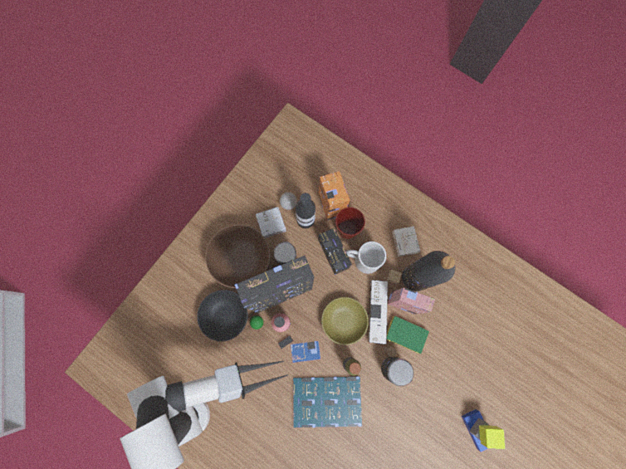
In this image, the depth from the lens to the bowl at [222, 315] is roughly four feet.
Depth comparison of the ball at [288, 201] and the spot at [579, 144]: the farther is the spot at [579, 144].
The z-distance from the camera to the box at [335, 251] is four feet.
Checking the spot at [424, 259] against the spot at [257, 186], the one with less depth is the spot at [424, 259].
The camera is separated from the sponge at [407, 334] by four feet.
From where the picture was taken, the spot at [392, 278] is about four feet away.
